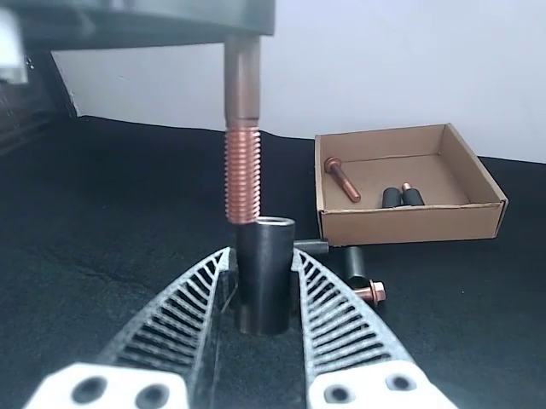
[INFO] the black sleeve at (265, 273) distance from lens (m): 0.122
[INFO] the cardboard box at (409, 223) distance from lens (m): 0.346
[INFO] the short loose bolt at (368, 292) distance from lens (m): 0.297
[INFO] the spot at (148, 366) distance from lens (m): 0.083
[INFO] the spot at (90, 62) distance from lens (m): 0.628
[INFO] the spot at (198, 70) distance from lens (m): 0.549
